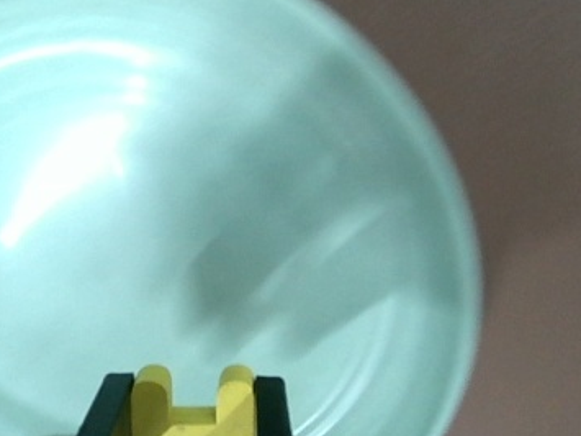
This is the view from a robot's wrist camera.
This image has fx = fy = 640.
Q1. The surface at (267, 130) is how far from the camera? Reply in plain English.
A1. 16.5 centimeters or so.

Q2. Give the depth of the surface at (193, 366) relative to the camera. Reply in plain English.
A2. About 19.3 centimeters.

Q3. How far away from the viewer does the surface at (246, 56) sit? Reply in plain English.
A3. That's 15.4 centimeters.

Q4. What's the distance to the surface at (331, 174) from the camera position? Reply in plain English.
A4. Around 16.9 centimeters.

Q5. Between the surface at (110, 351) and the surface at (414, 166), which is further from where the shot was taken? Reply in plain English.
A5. The surface at (110, 351) is the more distant one.

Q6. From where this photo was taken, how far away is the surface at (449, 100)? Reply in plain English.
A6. About 16.8 centimeters.

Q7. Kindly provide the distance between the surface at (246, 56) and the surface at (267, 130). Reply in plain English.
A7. That's roughly 2.1 centimeters.

